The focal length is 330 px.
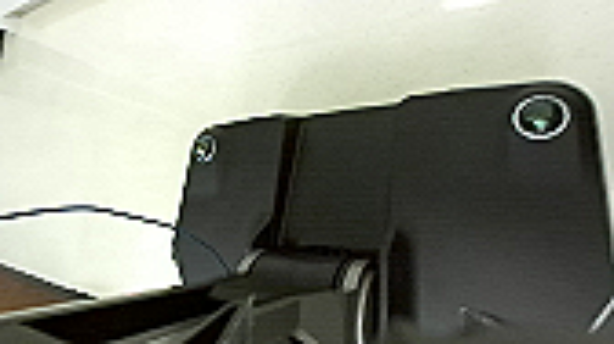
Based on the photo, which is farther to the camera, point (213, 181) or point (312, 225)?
point (213, 181)

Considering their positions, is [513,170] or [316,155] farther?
[316,155]

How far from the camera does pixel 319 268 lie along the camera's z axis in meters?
0.387

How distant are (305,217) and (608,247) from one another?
1.234 ft

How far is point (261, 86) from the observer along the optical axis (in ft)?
3.191

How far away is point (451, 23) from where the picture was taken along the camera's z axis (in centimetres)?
75.1

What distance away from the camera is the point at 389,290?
0.396 m

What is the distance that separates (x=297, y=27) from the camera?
94.5 centimetres

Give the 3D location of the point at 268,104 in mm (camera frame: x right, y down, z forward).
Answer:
(-108, -194, 949)

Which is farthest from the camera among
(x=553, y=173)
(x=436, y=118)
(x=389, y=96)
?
(x=389, y=96)

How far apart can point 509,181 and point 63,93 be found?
1792 millimetres

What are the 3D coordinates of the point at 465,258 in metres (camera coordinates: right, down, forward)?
(0.192, 0.104, 0.396)

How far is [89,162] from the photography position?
133.6 centimetres

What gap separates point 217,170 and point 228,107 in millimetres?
436

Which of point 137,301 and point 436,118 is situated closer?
point 137,301

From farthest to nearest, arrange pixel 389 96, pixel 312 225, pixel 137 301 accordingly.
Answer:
pixel 389 96 → pixel 312 225 → pixel 137 301

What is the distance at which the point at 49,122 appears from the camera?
1521 mm

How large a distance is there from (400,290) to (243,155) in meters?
0.358

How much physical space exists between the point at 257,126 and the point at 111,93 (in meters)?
1.033

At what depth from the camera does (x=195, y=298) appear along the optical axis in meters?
0.320

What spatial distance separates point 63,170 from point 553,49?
67.93 inches

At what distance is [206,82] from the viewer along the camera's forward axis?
108.4 centimetres

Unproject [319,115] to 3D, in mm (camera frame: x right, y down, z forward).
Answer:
(25, -105, 614)
